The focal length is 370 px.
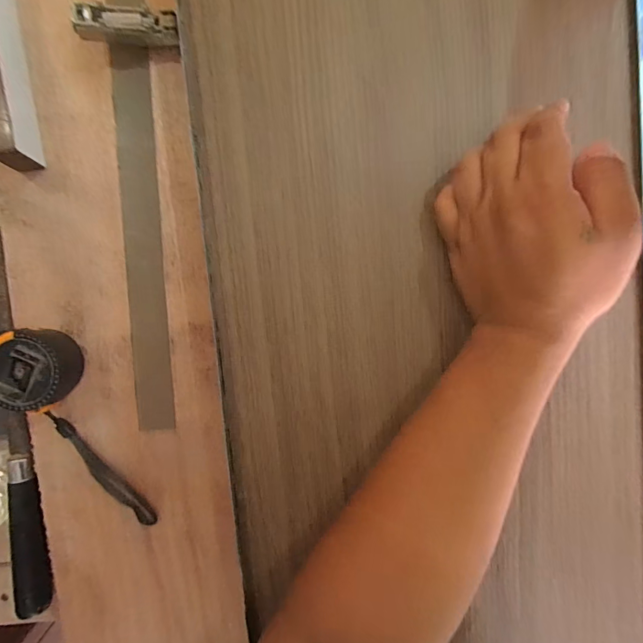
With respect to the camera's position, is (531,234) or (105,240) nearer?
(531,234)

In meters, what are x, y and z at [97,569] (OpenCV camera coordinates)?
(-0.188, 0.208, 0.289)

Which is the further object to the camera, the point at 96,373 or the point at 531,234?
the point at 96,373

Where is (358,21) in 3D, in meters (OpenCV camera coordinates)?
(0.024, -0.209, 0.265)

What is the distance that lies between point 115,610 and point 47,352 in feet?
0.757

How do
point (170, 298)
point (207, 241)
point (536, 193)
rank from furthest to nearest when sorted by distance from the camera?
point (170, 298) → point (207, 241) → point (536, 193)

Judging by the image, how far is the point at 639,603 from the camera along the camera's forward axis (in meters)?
0.311

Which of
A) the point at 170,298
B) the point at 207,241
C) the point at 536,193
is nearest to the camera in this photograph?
the point at 536,193

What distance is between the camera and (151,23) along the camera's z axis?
0.258m

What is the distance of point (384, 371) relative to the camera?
0.278 meters

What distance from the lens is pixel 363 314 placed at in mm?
275

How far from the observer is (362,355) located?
276 mm

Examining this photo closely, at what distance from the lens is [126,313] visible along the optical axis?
0.918 ft

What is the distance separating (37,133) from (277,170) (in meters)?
0.187

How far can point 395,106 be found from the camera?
270 millimetres

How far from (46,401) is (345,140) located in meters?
0.285

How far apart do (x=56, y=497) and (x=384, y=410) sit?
27.6cm

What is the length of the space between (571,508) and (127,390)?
364 mm

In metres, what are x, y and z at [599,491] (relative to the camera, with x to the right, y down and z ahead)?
(0.218, 0.135, 0.304)

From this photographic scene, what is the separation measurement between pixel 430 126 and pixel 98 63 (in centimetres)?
25.3

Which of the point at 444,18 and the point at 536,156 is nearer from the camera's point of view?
the point at 536,156

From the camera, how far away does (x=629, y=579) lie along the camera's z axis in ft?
1.016

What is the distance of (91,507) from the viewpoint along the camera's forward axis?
290 mm
